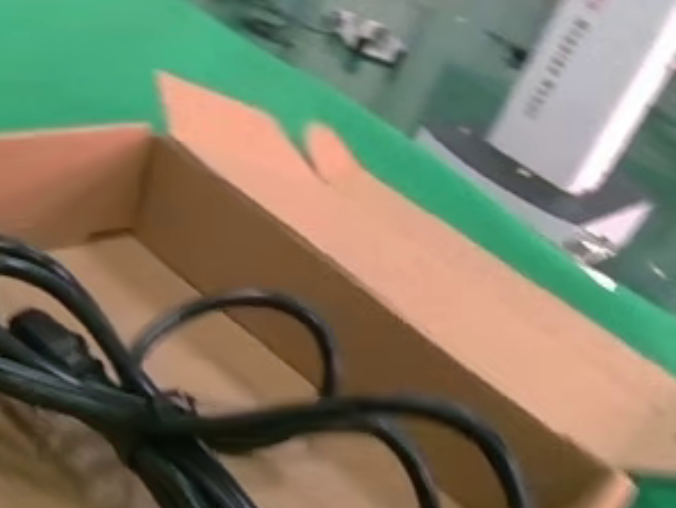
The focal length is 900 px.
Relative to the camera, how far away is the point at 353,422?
24.9 centimetres

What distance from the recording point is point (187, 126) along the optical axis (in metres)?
0.42

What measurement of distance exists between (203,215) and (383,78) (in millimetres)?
3508

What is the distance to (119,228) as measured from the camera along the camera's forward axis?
0.41 m

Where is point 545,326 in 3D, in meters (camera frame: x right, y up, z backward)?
(0.109, -0.039, -0.486)

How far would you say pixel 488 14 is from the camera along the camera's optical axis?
5.90 meters

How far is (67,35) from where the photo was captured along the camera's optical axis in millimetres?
603

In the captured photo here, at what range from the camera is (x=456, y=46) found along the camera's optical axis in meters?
4.88

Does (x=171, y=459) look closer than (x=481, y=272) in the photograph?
Yes

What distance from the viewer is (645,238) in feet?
10.90

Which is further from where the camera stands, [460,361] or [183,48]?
[183,48]

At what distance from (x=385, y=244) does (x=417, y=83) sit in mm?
3597

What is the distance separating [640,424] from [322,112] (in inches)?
14.21

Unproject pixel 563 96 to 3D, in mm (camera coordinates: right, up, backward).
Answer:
(583, 410, -2389)

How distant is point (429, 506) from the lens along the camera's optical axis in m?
0.28

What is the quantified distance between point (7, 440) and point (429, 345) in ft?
0.52

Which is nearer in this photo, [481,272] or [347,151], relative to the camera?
[481,272]

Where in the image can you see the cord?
(208, 433)
